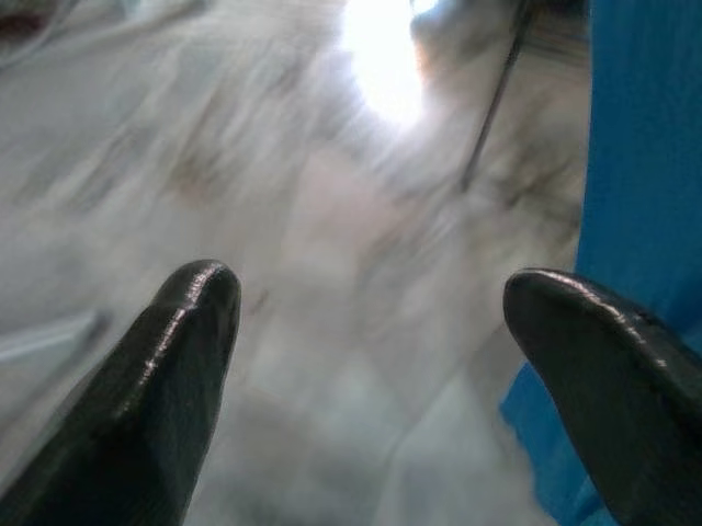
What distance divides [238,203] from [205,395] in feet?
3.101

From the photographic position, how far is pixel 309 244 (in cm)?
94.0

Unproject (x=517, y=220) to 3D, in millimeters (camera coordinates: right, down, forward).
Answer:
(375, -97, 1034)

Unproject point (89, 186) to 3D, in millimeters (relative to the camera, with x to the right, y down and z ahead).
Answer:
(-586, -166, 972)

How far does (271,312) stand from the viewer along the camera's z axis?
85.4 cm

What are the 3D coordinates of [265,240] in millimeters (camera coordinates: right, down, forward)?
(-189, -46, 935)

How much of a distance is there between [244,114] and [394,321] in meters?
0.690

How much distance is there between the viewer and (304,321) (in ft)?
2.797

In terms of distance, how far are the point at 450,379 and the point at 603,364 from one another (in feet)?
2.606

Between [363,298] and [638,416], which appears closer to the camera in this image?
[638,416]

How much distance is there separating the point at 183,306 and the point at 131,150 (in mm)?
1125

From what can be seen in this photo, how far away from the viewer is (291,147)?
1104mm

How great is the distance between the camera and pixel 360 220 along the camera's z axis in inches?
38.92

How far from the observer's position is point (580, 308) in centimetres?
7.8

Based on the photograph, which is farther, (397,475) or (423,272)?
(423,272)

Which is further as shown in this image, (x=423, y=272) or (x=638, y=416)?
(x=423, y=272)

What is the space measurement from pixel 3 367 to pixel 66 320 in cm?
12.0

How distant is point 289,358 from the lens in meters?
0.815

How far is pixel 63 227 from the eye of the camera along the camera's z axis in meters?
0.908

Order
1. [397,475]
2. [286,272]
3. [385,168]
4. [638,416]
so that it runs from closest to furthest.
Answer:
1. [638,416]
2. [397,475]
3. [286,272]
4. [385,168]

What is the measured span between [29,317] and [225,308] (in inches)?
36.68

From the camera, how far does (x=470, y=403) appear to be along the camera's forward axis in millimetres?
811

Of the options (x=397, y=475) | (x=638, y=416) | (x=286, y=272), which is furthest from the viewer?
(x=286, y=272)
